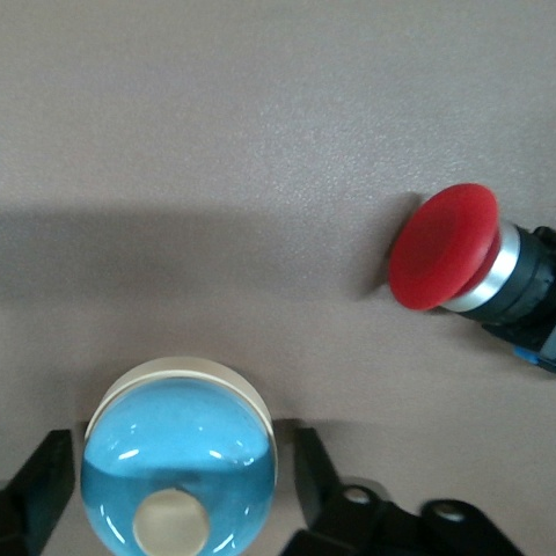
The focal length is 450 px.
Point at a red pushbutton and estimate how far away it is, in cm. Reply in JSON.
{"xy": [445, 251], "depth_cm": 11.8}
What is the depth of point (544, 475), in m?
0.157
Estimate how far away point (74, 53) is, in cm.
13.7
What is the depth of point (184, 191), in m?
0.143
